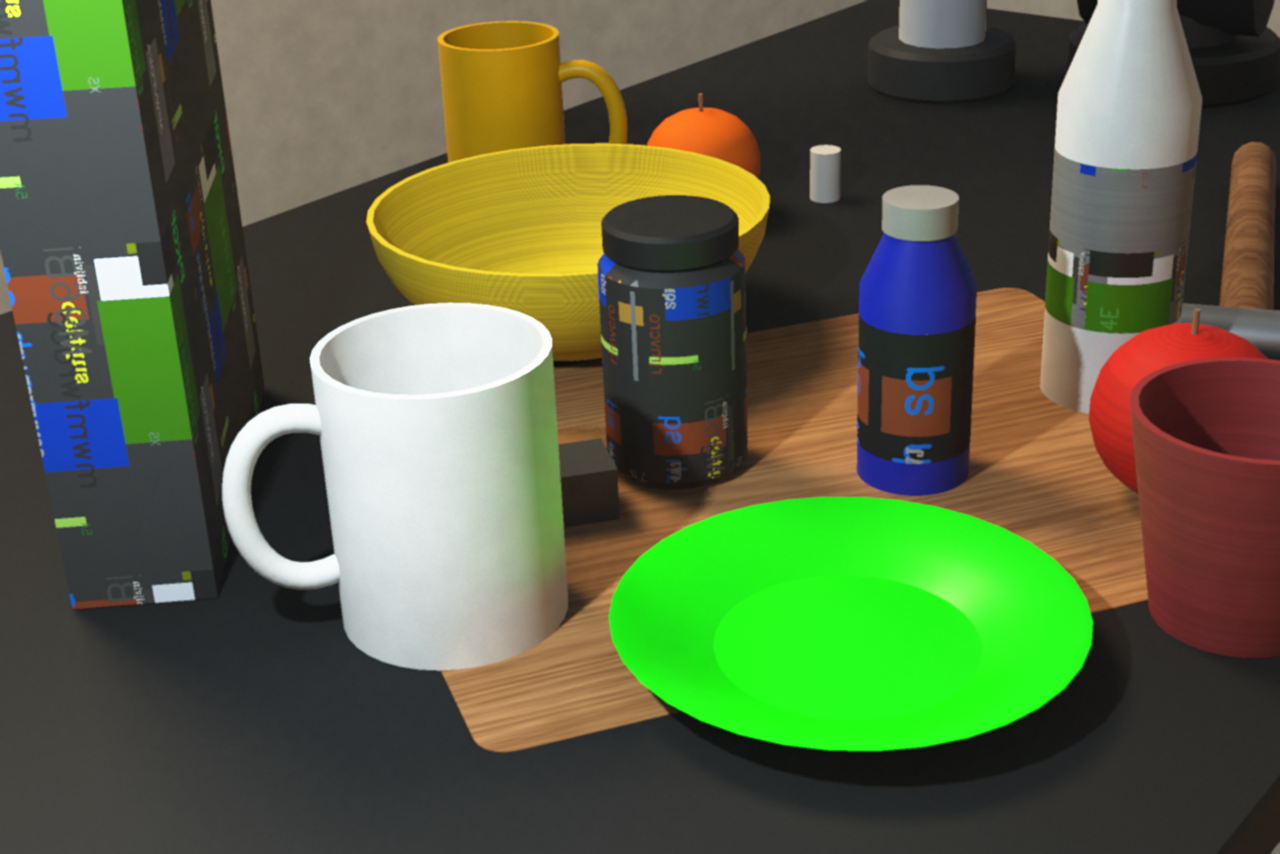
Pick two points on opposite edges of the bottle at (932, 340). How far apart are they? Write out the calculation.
True size ≈ 4.6 cm
Opposite edges: (858, 339), (974, 341)
Size in the image = sqrt((974 - 858)^2 + (341 - 339)^2) = 116 px
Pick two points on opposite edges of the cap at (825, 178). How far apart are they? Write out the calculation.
True size ≈ 3.4 cm
Opposite edges: (825, 145), (825, 202)
Size in the image = 202 - 145 = 57 px
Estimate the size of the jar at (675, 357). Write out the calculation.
True size ≈ 12.2 cm
Opposite edges: (667, 195), (682, 488)
Size in the image = sqrt((682 - 667)^2 + (488 - 195)^2) = 293 px
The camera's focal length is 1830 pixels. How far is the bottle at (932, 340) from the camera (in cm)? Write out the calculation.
Depth = focal length * true size / size in the image = 1830 * 4.6 / 116 = 72.6 cm
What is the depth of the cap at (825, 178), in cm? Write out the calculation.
Depth = focal length * true size / size in the image = 1830 * 3.4 / 57 = 109.2 cm
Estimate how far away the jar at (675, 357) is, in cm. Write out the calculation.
Depth = focal length * true size / size in the image = 1830 * 12.2 / 293 = 76.2 cm
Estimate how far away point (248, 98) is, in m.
3.454
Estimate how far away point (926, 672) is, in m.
0.635
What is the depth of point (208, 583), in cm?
70.3
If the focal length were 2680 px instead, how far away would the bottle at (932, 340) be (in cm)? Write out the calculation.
Depth = focal length * true size / size in the image = 2680 * 4.6 / 116 = 106.3 cm
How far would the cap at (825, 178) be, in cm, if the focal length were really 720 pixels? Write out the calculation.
Depth = focal length * true size / size in the image = 720 * 3.4 / 57 = 42.9 cm
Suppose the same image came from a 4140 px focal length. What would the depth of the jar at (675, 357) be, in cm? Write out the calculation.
Depth = focal length * true size / size in the image = 4140 * 12.2 / 293 = 172.4 cm
